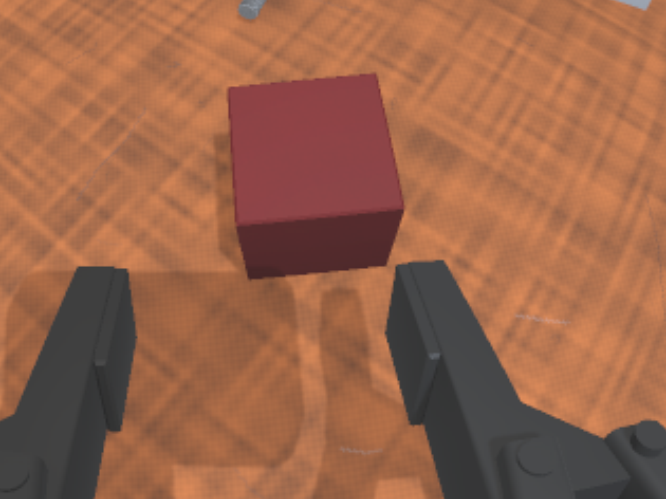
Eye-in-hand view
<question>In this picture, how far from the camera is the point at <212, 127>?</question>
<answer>15.8 centimeters</answer>
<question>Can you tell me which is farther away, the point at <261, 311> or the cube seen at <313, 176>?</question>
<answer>The point at <261, 311></answer>
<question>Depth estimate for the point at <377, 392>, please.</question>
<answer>13.6 centimeters</answer>
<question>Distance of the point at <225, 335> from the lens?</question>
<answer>13.9 centimeters</answer>
